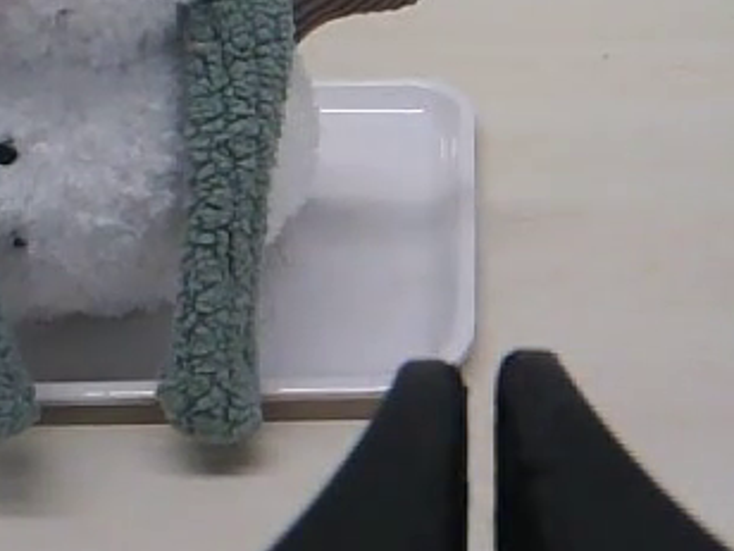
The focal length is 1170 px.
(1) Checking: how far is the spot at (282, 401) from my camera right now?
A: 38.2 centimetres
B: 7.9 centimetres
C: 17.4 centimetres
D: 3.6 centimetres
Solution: A
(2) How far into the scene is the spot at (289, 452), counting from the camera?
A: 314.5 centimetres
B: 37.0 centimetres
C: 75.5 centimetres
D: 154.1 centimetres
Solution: B
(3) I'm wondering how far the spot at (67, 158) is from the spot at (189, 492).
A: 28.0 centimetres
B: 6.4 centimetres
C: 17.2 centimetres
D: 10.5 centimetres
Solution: D
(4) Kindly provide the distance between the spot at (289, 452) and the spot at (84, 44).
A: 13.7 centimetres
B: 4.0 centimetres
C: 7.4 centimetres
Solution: A
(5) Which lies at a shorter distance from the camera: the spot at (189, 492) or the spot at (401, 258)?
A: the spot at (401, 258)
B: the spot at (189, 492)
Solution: B
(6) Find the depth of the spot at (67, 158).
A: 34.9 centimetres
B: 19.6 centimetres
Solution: A
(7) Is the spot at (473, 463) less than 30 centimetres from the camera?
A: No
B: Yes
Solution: A
